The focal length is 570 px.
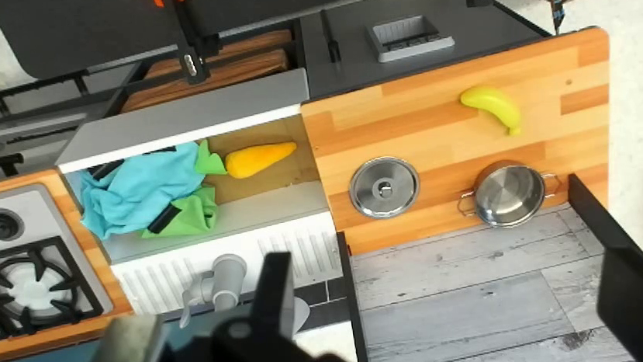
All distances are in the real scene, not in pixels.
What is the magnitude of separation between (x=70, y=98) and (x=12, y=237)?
0.466 meters

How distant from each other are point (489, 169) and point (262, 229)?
33.8 centimetres

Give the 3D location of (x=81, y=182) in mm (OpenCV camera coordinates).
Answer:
(-341, 3, 835)

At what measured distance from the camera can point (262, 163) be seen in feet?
2.867

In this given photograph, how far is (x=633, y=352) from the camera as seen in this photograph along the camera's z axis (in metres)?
0.138

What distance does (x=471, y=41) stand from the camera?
81.1 centimetres

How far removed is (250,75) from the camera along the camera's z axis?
986mm

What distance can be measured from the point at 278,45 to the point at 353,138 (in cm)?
42.0

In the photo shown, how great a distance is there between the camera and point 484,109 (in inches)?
28.95

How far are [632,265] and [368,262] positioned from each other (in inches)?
28.65

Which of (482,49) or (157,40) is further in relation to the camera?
(482,49)

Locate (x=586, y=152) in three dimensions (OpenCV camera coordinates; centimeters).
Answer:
(37.5, -4.0, 78.6)

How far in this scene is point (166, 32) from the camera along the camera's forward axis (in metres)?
0.566

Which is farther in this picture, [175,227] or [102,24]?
[175,227]

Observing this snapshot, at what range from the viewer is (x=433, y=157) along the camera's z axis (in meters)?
0.786

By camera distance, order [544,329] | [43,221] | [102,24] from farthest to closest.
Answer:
[43,221], [544,329], [102,24]

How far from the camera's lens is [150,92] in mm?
1082

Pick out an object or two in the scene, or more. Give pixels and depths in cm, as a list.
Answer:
- grey plank wall (469, 315): 71.8 cm
- wooden desk (400, 130): 76.7 cm
